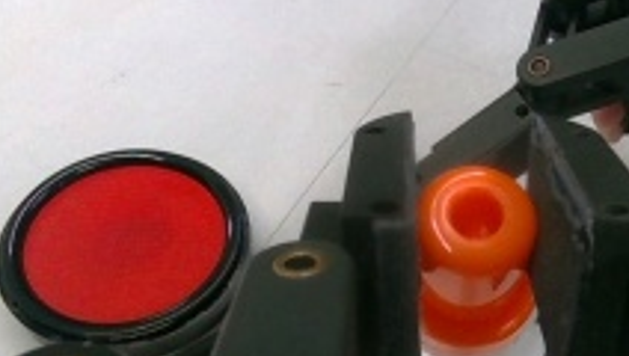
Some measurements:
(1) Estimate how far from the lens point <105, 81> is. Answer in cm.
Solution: About 25.6 centimeters.
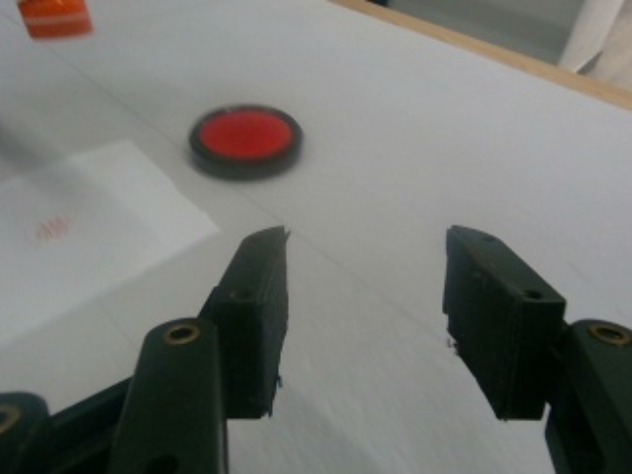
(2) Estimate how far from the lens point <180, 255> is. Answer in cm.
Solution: About 20.7 centimeters.
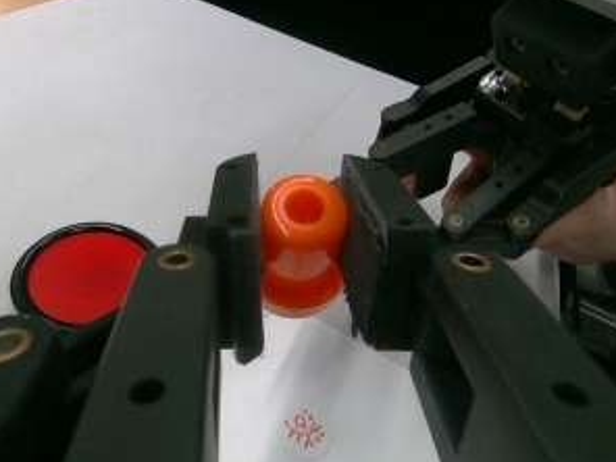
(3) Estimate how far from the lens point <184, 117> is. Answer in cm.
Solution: About 33.3 centimeters.
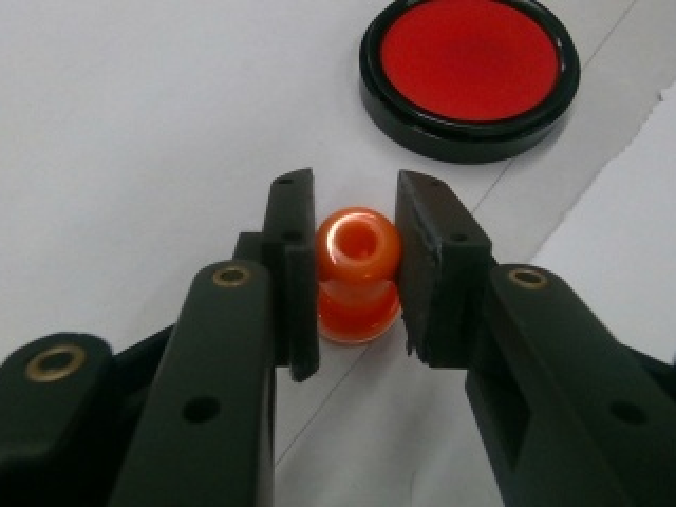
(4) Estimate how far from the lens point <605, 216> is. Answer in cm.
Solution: About 13.5 centimeters.
